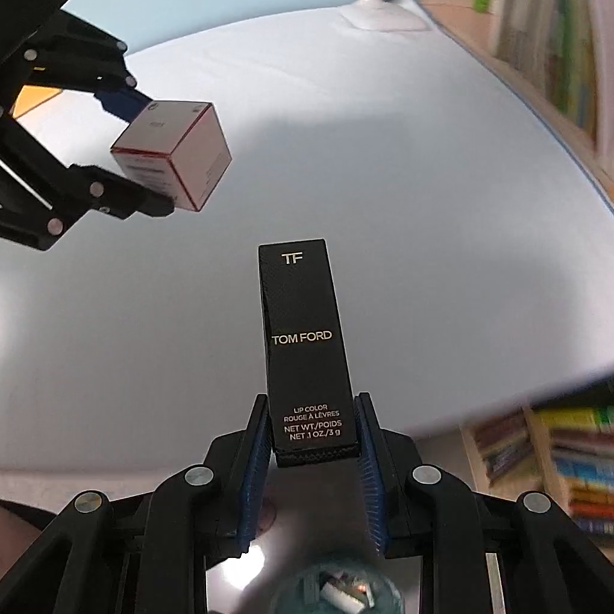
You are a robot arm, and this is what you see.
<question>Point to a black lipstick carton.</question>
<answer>(307, 344)</answer>
